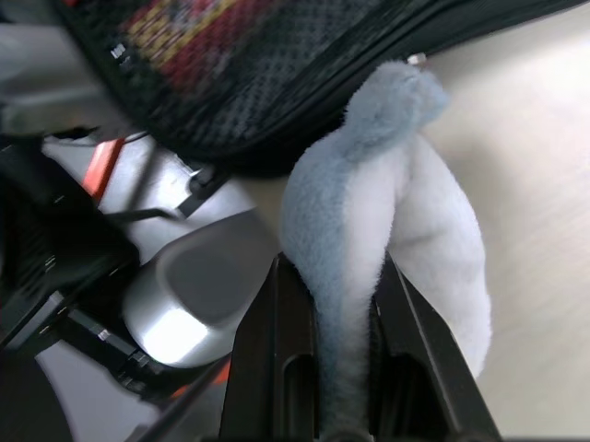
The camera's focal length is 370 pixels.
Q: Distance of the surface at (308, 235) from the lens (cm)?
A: Depth: 6.8 cm.
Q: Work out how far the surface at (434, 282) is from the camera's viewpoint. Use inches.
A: It's roughly 3.5 in from the lens.
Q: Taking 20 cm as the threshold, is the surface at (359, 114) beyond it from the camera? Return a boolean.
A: false
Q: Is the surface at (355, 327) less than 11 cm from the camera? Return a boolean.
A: true
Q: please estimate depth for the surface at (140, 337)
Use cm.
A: Roughly 22.3 cm from the viewpoint.
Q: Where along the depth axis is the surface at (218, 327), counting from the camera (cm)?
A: Somewhere near 22.5 cm.
